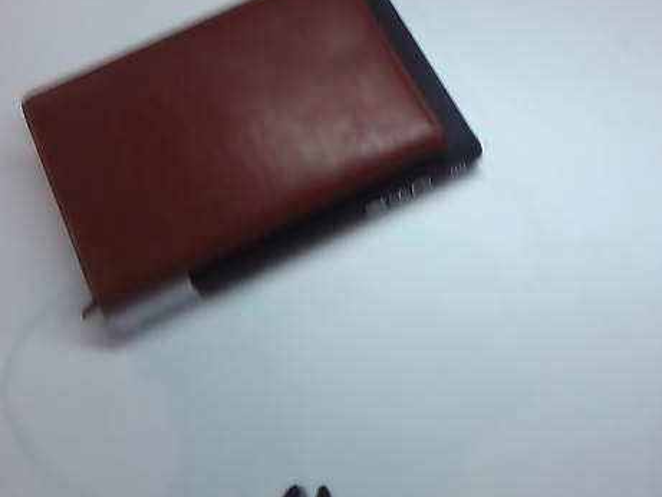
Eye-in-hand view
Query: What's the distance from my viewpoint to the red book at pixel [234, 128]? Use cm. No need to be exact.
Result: 39
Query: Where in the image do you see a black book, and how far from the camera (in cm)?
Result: [421, 63], 42 cm
